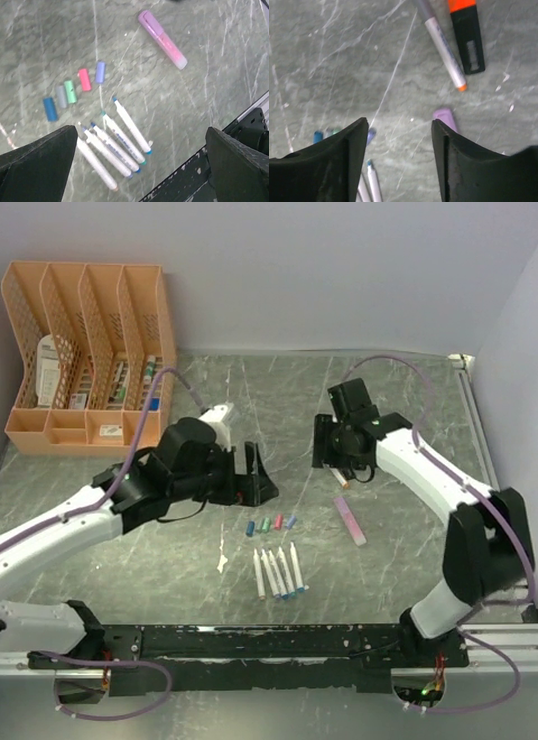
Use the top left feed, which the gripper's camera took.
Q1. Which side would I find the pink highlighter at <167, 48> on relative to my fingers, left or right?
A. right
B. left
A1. A

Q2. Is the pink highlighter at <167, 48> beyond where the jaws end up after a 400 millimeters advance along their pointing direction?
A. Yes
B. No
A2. B

